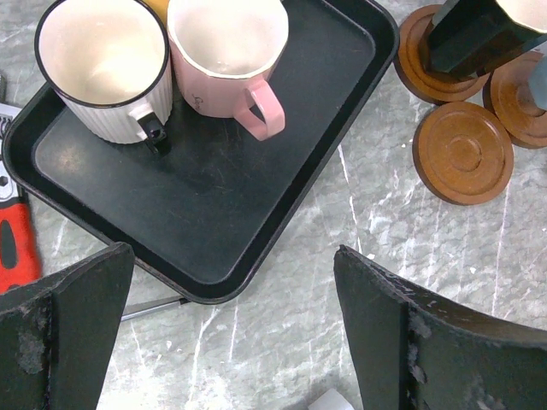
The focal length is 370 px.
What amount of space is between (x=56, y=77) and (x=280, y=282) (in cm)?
24.6

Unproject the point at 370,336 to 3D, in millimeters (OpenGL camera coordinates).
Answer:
(28, -38, -108)

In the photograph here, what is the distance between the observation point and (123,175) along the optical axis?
1.072ft

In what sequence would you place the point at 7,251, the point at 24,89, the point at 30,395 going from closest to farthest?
the point at 30,395
the point at 7,251
the point at 24,89

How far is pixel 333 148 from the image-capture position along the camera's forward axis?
0.350m

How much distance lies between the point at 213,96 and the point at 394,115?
210 millimetres

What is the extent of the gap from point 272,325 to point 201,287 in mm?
75

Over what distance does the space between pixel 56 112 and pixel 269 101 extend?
20.2 centimetres

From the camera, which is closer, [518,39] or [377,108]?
[518,39]

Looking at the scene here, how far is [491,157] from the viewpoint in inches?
15.82

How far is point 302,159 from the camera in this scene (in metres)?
0.365

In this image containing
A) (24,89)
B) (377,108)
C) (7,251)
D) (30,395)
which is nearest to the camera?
(30,395)

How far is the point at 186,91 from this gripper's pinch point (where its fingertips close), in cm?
18.1

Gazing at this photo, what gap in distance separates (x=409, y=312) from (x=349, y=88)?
0.337 metres

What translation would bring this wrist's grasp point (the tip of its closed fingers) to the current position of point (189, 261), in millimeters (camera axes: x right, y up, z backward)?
(-59, -33, -181)

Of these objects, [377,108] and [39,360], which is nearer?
[39,360]

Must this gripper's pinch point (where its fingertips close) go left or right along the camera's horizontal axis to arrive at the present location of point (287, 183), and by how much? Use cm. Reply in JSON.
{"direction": "right", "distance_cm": 3.0}

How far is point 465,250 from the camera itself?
0.391 meters

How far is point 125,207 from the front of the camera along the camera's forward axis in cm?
32.4

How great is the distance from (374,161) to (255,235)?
0.145 metres

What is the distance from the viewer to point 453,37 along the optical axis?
1.103 feet

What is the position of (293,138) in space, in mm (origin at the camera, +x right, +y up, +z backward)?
(19, 65, -366)

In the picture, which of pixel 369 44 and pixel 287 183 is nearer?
pixel 287 183

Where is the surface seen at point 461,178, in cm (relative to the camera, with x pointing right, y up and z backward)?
(19.1, 2.7, -39.1)

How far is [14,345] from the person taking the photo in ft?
0.229

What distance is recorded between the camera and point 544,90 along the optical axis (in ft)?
1.244

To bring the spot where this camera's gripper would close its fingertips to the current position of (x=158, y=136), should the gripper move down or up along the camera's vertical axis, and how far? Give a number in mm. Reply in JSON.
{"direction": "up", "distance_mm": 67}
